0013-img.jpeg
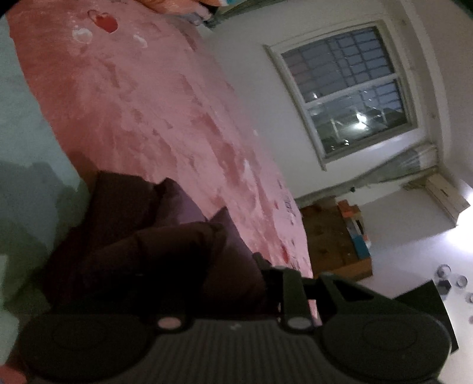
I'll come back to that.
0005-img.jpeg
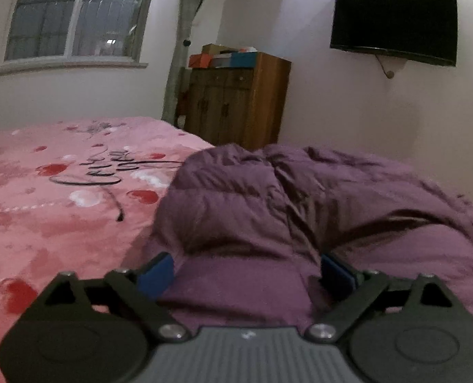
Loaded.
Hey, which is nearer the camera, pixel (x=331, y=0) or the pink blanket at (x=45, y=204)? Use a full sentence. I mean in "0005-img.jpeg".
Weighing pixel (x=331, y=0) against the pink blanket at (x=45, y=204) for camera distance, the nearer is the pink blanket at (x=45, y=204).
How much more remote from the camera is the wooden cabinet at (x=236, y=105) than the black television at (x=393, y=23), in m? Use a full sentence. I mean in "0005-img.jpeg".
The extra depth of the wooden cabinet at (x=236, y=105) over the black television at (x=393, y=23) is 0.73 m.
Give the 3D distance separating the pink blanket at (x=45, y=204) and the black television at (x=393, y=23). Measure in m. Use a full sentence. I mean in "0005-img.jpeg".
A string stretched from the pink blanket at (x=45, y=204) to the black television at (x=393, y=23) would measure 1.38 m.
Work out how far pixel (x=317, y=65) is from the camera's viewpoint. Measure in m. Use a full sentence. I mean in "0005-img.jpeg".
The z-distance from the camera to pixel (x=317, y=65) is 1.31 m.
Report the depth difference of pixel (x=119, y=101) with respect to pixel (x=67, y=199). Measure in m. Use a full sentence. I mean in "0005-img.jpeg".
The front-to-back separation from pixel (x=67, y=199) back to pixel (x=119, y=101) is 1.60 m.
